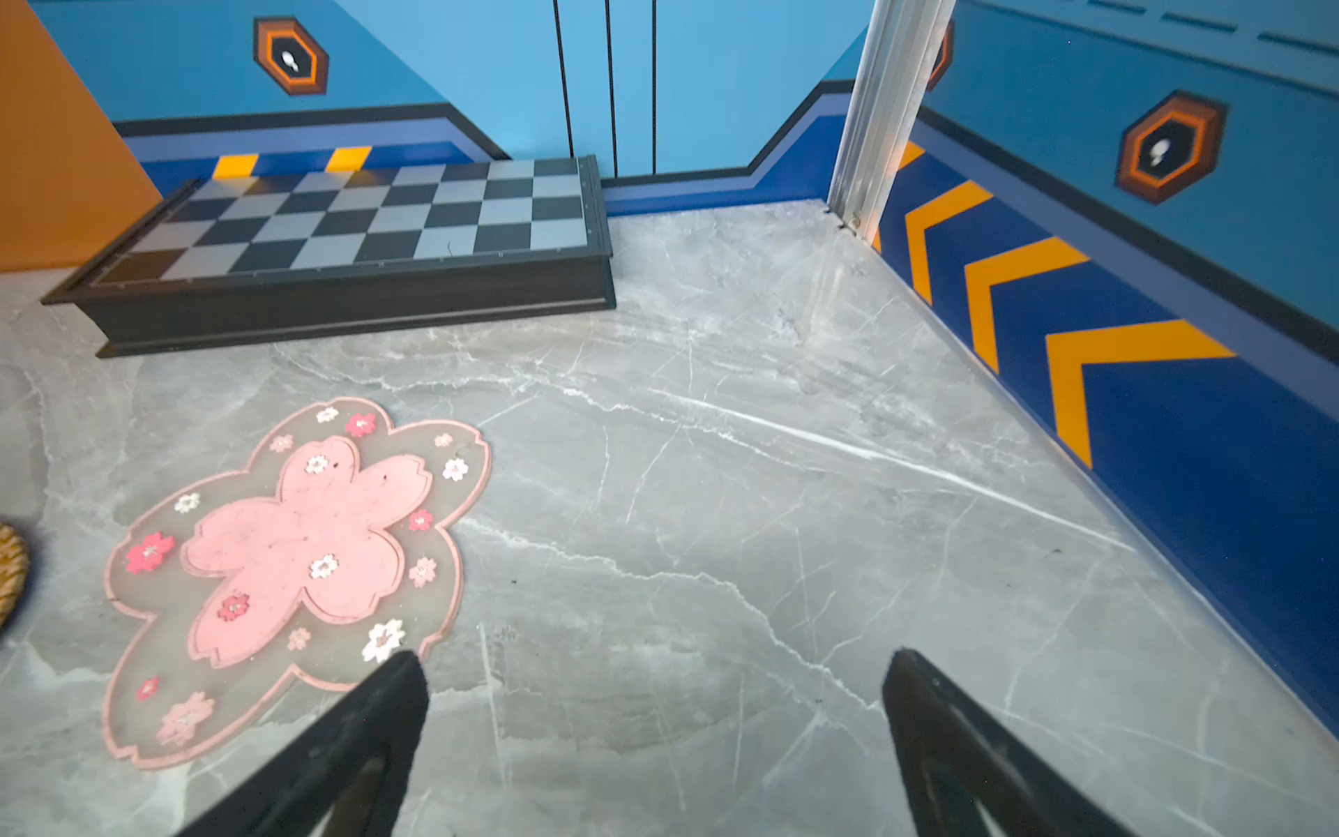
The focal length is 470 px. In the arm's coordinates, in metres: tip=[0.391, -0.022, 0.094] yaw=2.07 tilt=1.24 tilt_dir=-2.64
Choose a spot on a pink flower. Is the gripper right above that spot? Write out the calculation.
Pink flower: pixel (188, 713)
Spot straight below the gripper: (649, 761)
Error right in the picture ≈ -0.160 m
Error up in the picture ≈ 0.013 m
Picture right, in the arm's axes = (cos(yaw), sin(yaw)) = (cos(2.07), sin(2.07)) = (-0.479, 0.878)
Picture up, in the arm's axes = (-sin(yaw), cos(yaw)) = (-0.878, -0.479)
Move = error right × picture right + error up × picture up = -0.160 × (-0.479, 0.878) + 0.013 × (-0.878, -0.479) = (0.065, -0.147) m
Goal = tip + move = (0.391, -0.022) + (0.065, -0.147) = (0.456, -0.169) m
Length of the move = √(0.065² + (-0.147)²) = 0.161 m
Lined up (within 0.02 m)? 0.161 ≥ 0.02, so no
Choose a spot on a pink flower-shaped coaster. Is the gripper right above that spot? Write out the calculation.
Pink flower-shaped coaster: pixel (290, 570)
Spot straight below the gripper: (649, 761)
Error right in the picture ≈ -0.151 m
Error up in the picture ≈ 0.062 m
Picture right, in the arm's axes = (cos(yaw), sin(yaw)) = (cos(2.07), sin(2.07)) = (-0.479, 0.878)
Picture up, in the arm's axes = (-sin(yaw), cos(yaw)) = (-0.878, -0.479)
Move = error right × picture right + error up × picture up = -0.151 × (-0.479, 0.878) + 0.062 × (-0.878, -0.479) = (0.018, -0.162) m
Goal = tip + move = (0.391, -0.022) + (0.018, -0.162) = (0.409, -0.184) m
Length of the move = √(0.018² + (-0.162)²) = 0.163 m
Lined up (within 0.02 m)? 0.163 ≥ 0.02, so no
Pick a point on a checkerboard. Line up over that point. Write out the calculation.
Checkerboard: pixel (415, 213)
Spot straight below the gripper: (649, 761)
Error right in the picture ≈ -0.162 m
Error up in the picture ≈ 0.289 m
Picture right, in the arm's axes = (cos(yaw), sin(yaw)) = (cos(2.07), sin(2.07)) = (-0.479, 0.878)
Picture up, in the arm's axes = (-sin(yaw), cos(yaw)) = (-0.878, -0.479)
Move = error right × picture right + error up × picture up = -0.162 × (-0.479, 0.878) + 0.289 × (-0.878, -0.479) = (-0.176, -0.281) m
Goal = tip + move = (0.391, -0.022) + (-0.176, -0.281) = (0.215, -0.303) m
Length of the move = √((-0.176)² + (-0.281)²) = 0.332 m
Lined up already (within 0.02 m)? 0.332 ≥ 0.02, so no
